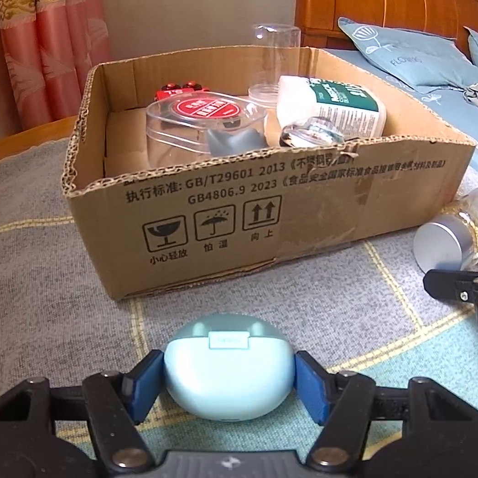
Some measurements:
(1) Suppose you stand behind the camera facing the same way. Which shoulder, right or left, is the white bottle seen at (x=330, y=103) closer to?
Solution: right
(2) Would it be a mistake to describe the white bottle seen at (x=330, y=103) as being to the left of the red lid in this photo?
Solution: yes
